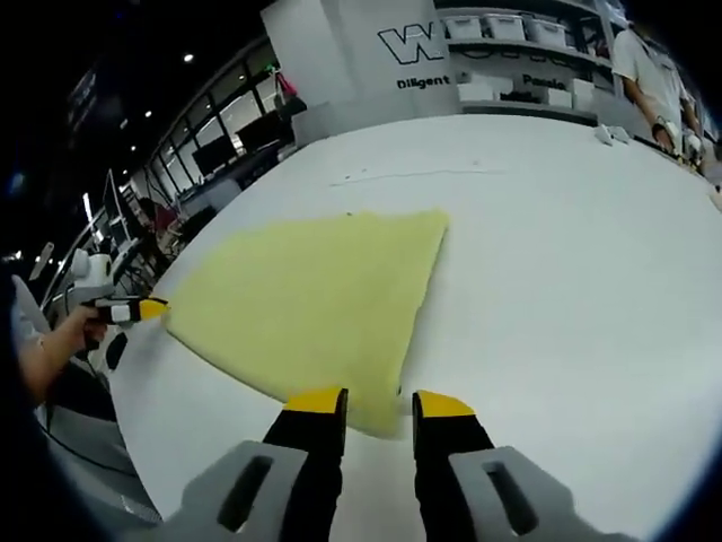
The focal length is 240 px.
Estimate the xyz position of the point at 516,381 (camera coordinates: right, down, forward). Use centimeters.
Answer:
(8.5, 5.9, 11.5)

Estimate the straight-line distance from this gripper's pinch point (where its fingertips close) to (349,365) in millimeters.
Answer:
36

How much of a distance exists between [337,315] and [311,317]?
25 mm

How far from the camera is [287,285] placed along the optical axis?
232 millimetres

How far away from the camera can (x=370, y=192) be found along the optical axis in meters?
0.34

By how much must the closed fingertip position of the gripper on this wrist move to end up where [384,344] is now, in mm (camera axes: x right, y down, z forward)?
(-4, -15, 23)

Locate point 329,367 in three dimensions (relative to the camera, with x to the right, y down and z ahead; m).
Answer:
(-0.030, 0.059, 0.155)

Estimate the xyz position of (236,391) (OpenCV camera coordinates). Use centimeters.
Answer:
(-11.6, 9.2, 16.3)

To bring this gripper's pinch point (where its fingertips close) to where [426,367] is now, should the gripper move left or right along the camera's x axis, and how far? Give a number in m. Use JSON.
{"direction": "right", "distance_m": 0.022}

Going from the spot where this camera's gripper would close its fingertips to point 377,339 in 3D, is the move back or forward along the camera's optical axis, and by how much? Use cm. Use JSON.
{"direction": "forward", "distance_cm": 2.9}

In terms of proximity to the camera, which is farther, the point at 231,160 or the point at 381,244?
the point at 231,160

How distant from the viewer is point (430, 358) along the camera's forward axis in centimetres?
14.5

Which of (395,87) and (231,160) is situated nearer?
(395,87)

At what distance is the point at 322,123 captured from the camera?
186.4 centimetres

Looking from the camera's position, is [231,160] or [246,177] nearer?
[246,177]

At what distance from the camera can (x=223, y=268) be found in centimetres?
31.4

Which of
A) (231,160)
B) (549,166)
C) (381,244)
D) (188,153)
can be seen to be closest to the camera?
(381,244)

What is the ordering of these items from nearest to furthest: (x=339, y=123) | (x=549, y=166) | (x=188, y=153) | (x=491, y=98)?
1. (x=549, y=166)
2. (x=491, y=98)
3. (x=339, y=123)
4. (x=188, y=153)

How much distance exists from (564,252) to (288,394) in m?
0.26

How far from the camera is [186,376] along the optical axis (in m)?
0.19

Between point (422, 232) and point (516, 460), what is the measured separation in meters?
0.20

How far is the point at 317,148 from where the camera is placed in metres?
0.80

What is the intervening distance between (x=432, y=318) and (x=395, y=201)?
18.9 centimetres

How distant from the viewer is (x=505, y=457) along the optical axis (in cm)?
4.9

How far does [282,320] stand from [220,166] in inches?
118.67

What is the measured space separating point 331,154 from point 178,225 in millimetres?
3258

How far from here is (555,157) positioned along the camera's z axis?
11.76 inches
